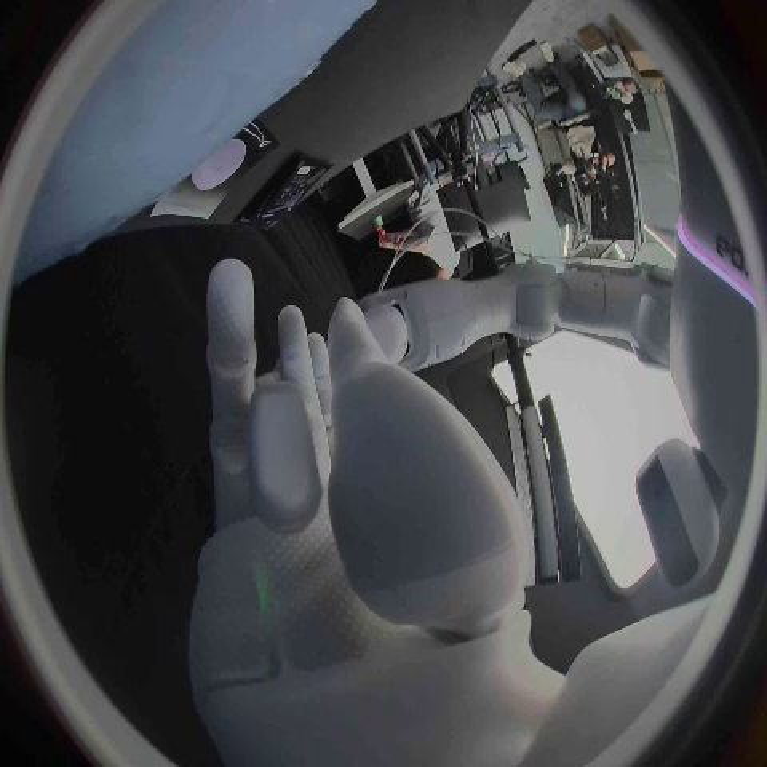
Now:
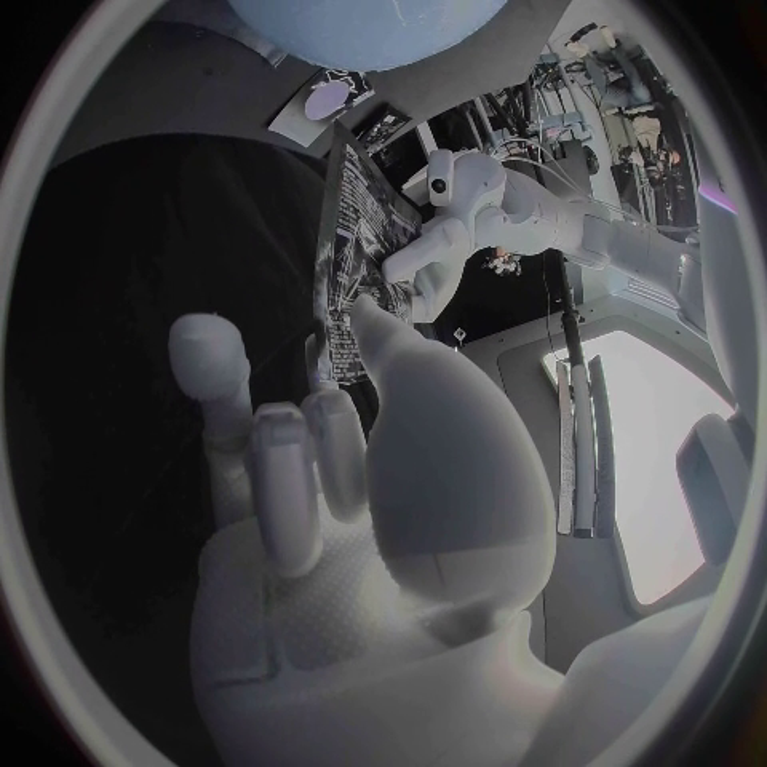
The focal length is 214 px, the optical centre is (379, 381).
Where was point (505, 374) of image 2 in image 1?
[456, 394]
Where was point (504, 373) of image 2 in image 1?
[455, 393]
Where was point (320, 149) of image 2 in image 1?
[227, 215]
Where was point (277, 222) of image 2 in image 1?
[200, 289]
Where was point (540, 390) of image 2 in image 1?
[493, 404]
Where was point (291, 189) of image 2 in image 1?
[217, 244]
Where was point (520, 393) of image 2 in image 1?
[472, 411]
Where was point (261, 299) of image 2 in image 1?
[186, 386]
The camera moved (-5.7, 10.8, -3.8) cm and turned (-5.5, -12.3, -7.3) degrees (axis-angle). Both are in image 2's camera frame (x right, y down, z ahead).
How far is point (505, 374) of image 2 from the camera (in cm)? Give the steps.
In image 1: (456, 394)
Lens distortion: too large to triangulate
Estimated depth ≈ 211.4 cm
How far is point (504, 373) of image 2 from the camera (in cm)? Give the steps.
In image 1: (455, 393)
Lens distortion: too large to triangulate
Estimated depth ≈ 215.0 cm
